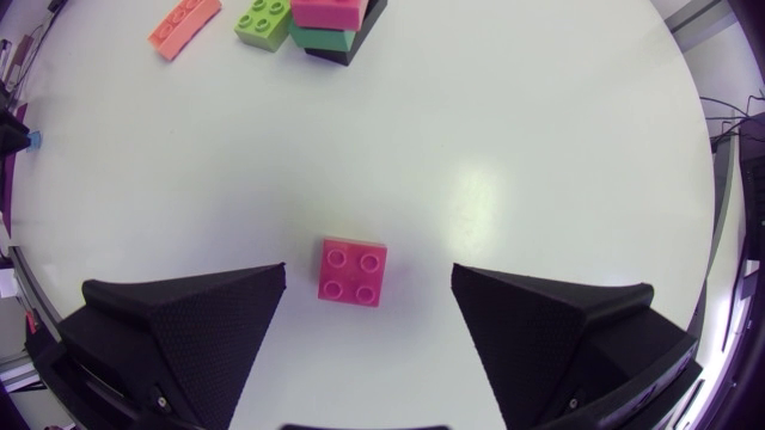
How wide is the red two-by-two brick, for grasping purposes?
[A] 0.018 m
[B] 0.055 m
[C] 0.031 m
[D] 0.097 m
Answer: C
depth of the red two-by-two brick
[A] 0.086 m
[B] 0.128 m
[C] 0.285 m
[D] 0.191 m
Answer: B
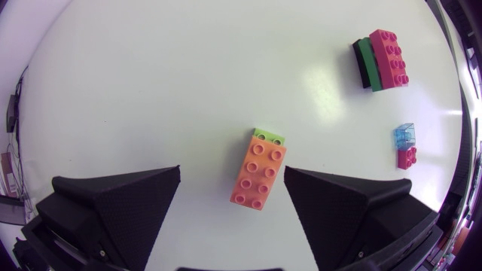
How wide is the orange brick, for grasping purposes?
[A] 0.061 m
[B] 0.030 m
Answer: B
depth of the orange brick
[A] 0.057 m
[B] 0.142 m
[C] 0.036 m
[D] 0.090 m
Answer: B
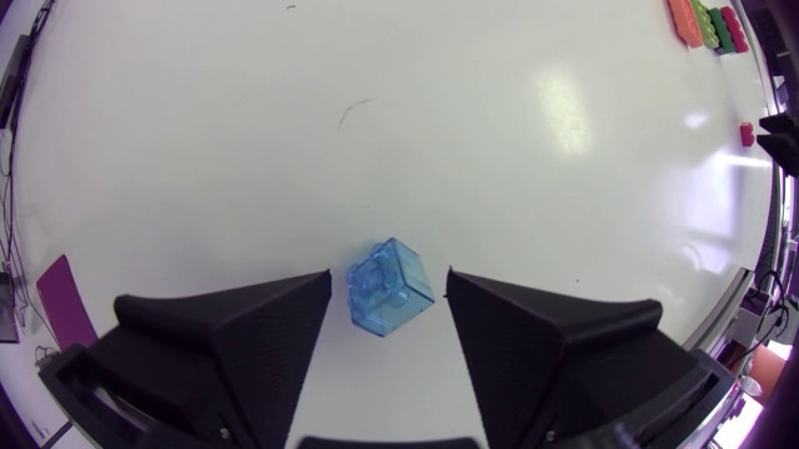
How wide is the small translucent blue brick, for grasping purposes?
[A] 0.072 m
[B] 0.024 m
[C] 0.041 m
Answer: C
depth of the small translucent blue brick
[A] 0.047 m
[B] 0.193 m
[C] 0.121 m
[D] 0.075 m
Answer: C
